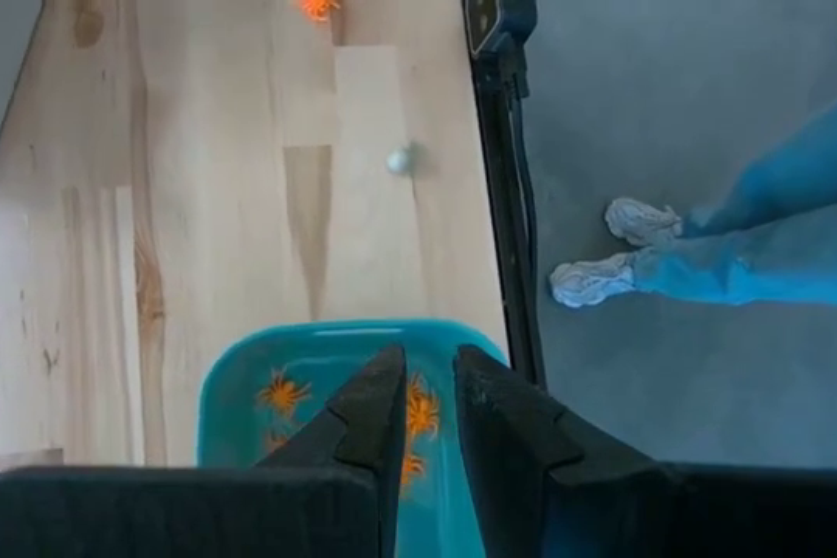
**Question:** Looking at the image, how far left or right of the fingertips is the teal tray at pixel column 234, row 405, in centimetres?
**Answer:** Left 9.3 cm

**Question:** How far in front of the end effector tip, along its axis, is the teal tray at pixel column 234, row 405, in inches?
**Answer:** ~5.3 in

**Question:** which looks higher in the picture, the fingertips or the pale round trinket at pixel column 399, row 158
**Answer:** The pale round trinket at pixel column 399, row 158

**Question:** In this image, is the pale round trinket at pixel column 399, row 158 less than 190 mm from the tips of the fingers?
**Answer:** No

